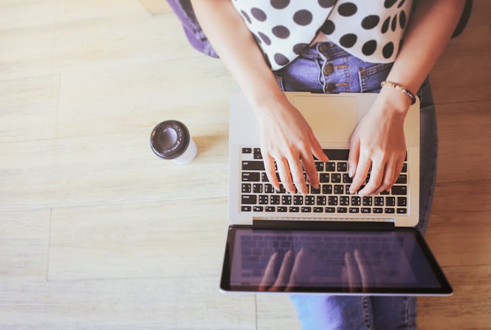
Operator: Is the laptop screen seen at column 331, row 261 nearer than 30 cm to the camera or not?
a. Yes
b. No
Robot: b
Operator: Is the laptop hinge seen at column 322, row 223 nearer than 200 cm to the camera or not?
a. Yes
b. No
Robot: a
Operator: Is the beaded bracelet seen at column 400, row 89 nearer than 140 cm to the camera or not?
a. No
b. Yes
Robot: b
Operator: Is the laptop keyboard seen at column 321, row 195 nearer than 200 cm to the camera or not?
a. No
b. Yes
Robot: b
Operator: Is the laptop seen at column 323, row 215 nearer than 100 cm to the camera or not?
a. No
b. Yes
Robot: b
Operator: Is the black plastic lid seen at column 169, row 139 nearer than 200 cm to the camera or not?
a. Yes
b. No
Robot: a
